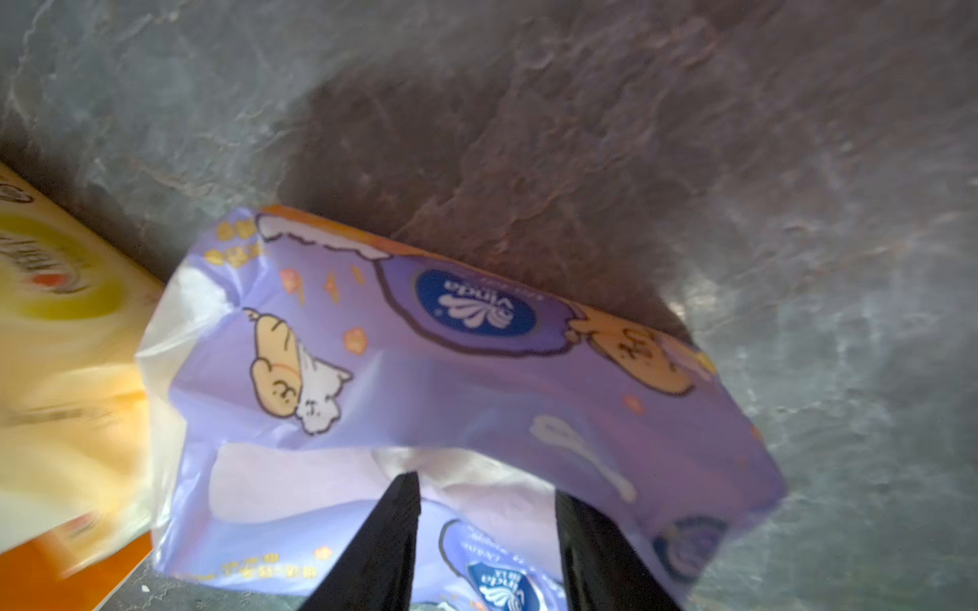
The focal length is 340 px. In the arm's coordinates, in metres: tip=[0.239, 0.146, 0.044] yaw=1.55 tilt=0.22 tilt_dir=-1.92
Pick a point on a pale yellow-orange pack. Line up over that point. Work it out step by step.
Pale yellow-orange pack: pixel (79, 298)
Where the gripper would land: (504, 406)
Offset right in the image ≈ -0.131 m
Offset up in the image ≈ 0.042 m
Image right, in the arm's axes = (cos(yaw), sin(yaw)) = (cos(1.55), sin(1.55)) = (0.021, 1.000)
Image up, in the arm's axes = (-sin(yaw), cos(yaw)) = (-1.000, 0.021)
Move = offset right * image right + offset up * image up = -0.131 * (0.021, 1.000) + 0.042 * (-1.000, 0.021) = (-0.045, -0.130) m
New position = tip + move = (0.239, 0.146) + (-0.045, -0.130) = (0.194, 0.016) m
Length of the move = sqrt((-0.045)^2 + (-0.130)^2) = 0.138 m
Lined up already (within 0.02 m)? 0.138 >= 0.02, so no
